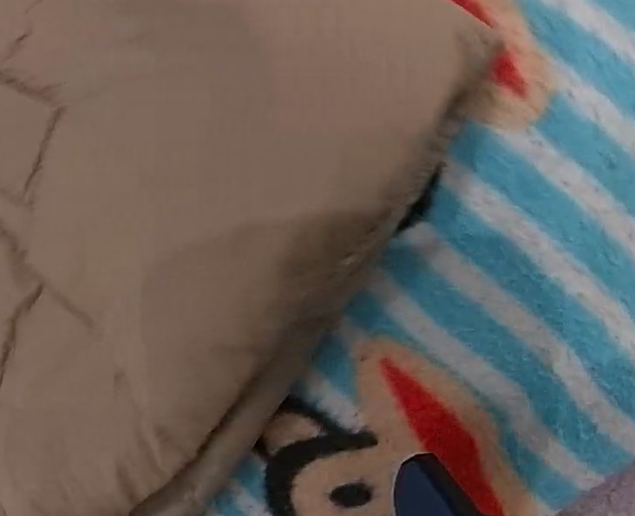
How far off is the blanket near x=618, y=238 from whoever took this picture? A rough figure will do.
The camera sees the blanket near x=618, y=238 at a depth of 97 mm.

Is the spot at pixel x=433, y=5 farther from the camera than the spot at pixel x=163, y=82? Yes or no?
no

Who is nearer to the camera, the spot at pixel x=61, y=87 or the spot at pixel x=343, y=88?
In the comparison between the spot at pixel x=61, y=87 and the spot at pixel x=343, y=88, the closer to the camera is the spot at pixel x=343, y=88.

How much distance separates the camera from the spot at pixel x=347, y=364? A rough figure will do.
The z-distance from the camera to the spot at pixel x=347, y=364 is 132 mm.

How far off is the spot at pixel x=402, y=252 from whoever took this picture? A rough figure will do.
The distance between the camera and the spot at pixel x=402, y=252 comes out to 122 mm.

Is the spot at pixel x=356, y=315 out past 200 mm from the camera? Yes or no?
no

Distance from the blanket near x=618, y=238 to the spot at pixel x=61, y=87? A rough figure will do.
The estimated distance from the blanket near x=618, y=238 to the spot at pixel x=61, y=87 is 150 mm.

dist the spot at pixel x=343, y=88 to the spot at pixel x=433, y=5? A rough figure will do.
The vector from the spot at pixel x=343, y=88 to the spot at pixel x=433, y=5 has a length of 25 mm.

